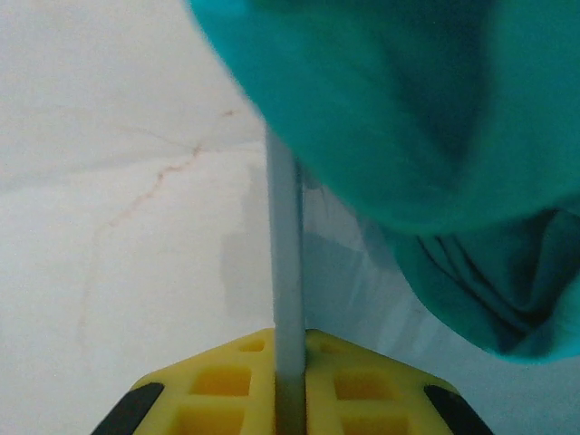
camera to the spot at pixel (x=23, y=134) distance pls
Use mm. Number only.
143
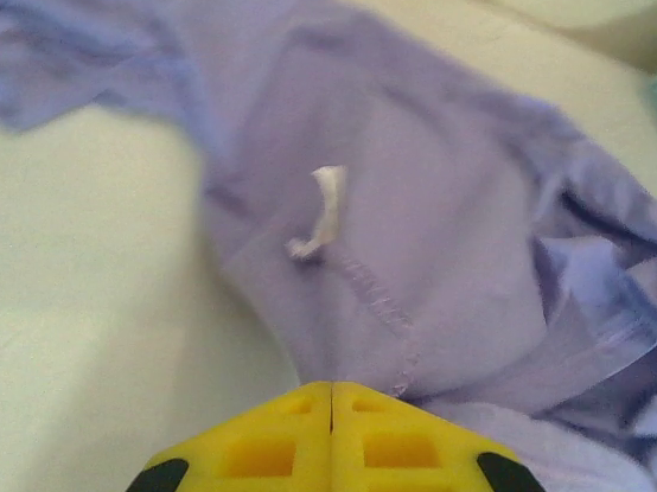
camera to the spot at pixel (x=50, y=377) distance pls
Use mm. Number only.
231
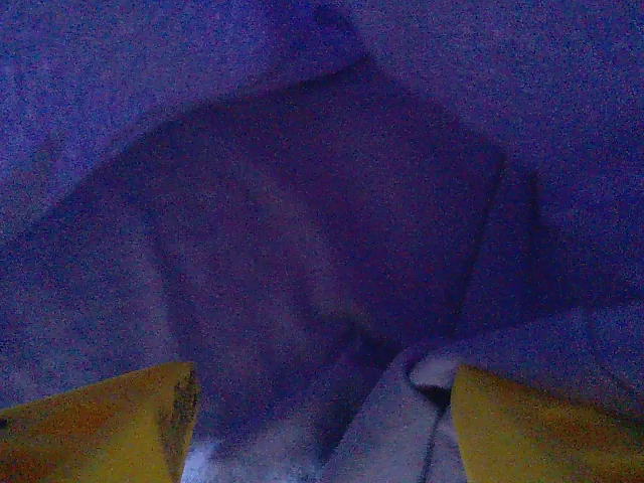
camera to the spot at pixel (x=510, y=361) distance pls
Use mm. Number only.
79
